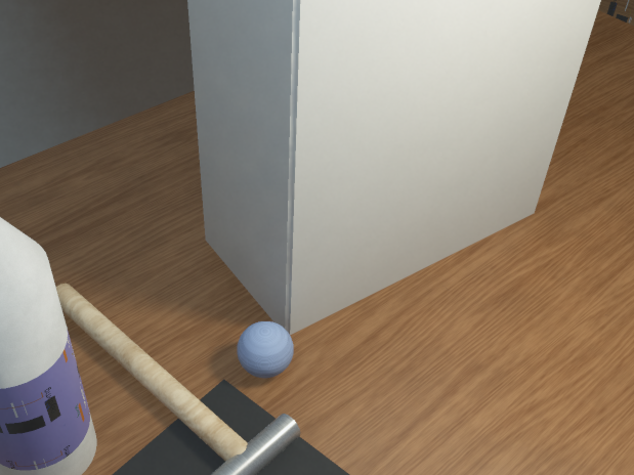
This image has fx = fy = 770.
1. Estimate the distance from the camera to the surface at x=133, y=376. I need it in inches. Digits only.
30.2
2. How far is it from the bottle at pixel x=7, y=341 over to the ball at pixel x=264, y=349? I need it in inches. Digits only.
10.3
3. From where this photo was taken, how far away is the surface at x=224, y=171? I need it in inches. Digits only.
31.5
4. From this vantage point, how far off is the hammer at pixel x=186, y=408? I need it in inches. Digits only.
28.5
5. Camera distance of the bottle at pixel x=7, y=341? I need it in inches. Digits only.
21.6
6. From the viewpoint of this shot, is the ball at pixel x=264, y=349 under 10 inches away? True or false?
False
